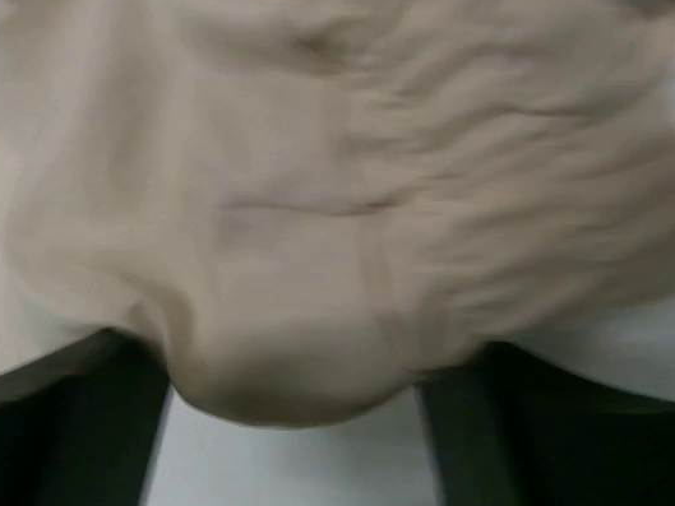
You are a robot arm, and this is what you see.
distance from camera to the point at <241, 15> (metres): 0.15
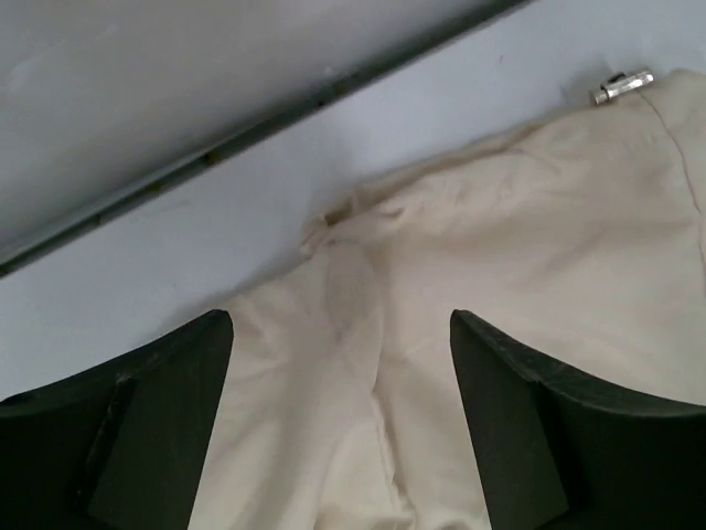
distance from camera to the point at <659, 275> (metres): 0.23
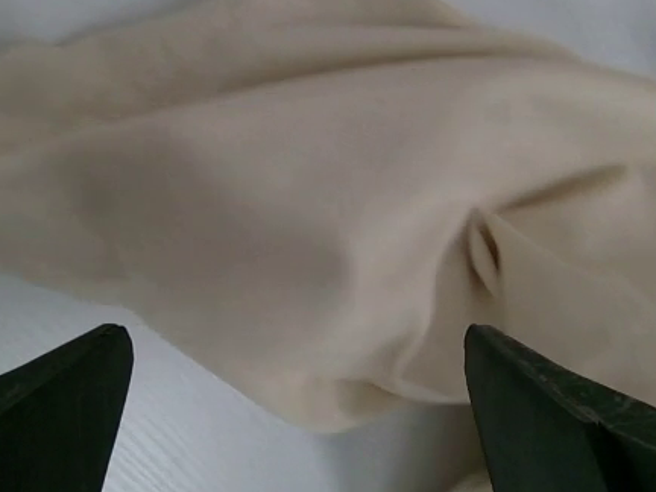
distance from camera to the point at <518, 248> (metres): 0.23
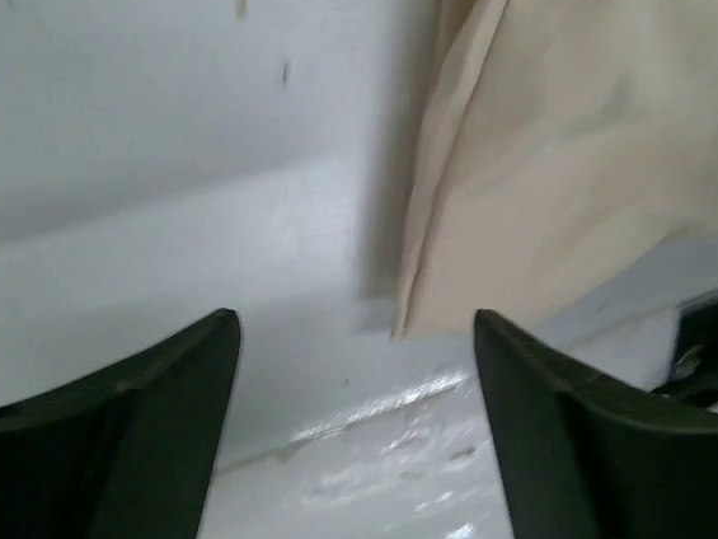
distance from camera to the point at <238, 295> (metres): 0.22
